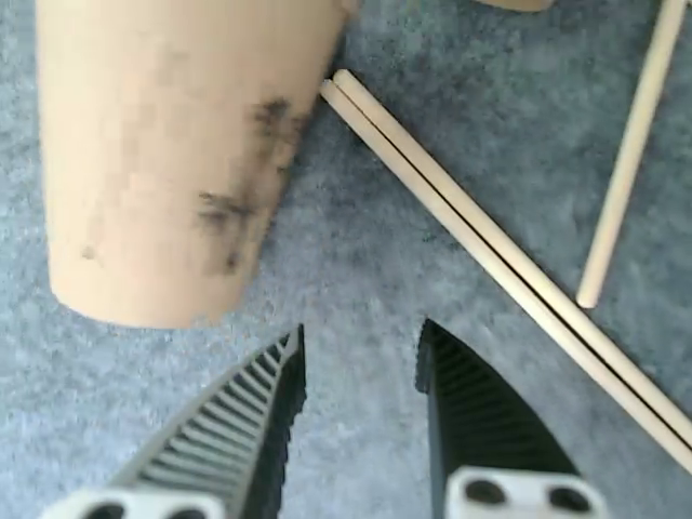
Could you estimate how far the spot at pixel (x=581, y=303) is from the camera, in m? 0.155
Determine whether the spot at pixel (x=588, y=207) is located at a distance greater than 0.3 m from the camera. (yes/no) no
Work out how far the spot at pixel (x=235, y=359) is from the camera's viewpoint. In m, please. 0.180
